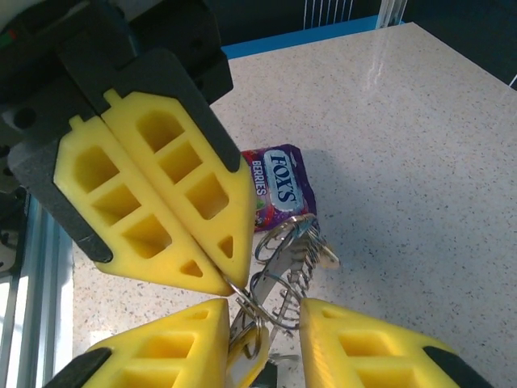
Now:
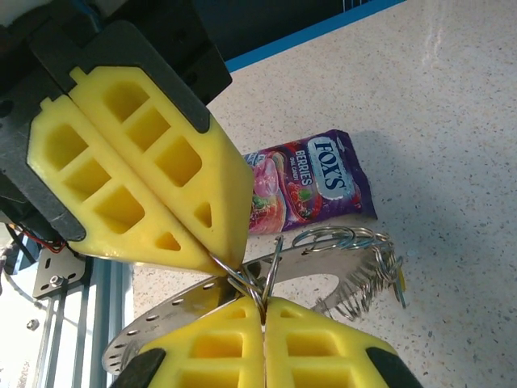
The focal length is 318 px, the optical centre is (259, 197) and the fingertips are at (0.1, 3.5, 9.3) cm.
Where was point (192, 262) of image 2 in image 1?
[212, 287]
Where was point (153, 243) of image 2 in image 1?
[177, 269]
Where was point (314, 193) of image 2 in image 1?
[267, 203]
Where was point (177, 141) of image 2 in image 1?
[207, 177]
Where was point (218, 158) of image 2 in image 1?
[244, 197]
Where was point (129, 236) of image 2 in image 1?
[155, 261]
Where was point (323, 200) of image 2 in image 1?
[275, 211]
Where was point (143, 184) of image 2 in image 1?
[172, 214]
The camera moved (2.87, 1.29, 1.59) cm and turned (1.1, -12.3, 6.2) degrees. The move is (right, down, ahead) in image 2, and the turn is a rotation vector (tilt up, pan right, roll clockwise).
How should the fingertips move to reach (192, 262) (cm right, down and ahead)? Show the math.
Match in image 1: (212, 287)
Lens distortion: small
With the camera's turn undone = (212, 287) rotated by (-1.1, 12.3, -6.2) degrees = (291, 294)
Disparity in x = 291 - 192 = 99 px
Pixels from centre = 291 - 259 = 32 px
Depth = (focal length × move right - pixels from centre × move ahead) / disparity = (318 × 2.87 - 32 × 1.59) / 99 = (912.66 - 50.88) / 99 = 861.78 / 99 = 8.7 cm
Right of the camera = (x - centre x) × depth / focal length = (192 - 259) × 8.7 / 318 = -1.8 cm
Down from the camera = (y - centre y) × depth / focal length = (262 - 197) × 8.7 / 318 = 1.8 cm
Offset = (right, down, depth) - fingertips = (-1.8, 1.8, 8.7) - (0.1, 3.5, 9.3) = (-1.9, -1.7, -0.6) cm
Is that point where the fingertips would close? maybe
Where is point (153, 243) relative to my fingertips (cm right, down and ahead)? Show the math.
Match in image 1: (177, 269)
Lens distortion: small
With the camera's turn undone = (177, 269) rotated by (-1.1, 12.3, -6.2) degrees = (255, 278)
Disparity in x = 255 - 153 = 102 px
Pixels from centre = 255 - 259 = -4 px
Depth = (focal length × move right - pixels from centre × move ahead) / disparity = (318 × 2.87 - (-4) × 1.59) / 102 = (912.66 - (-6.36)) / 102 = 919.02 / 102 = 9.0 cm
Right of the camera = (x - centre x) × depth / focal length = (153 - 259) × 9.0 / 318 = -3.0 cm
Down from the camera = (y - centre y) × depth / focal length = (243 - 197) × 9.0 / 318 = 1.3 cm
Offset = (right, down, depth) - fingertips = (-3.0, 1.3, 9.0) - (0.1, 3.5, 9.3) = (-3.1, -2.2, -0.3) cm
Is that point where the fingertips would close? no
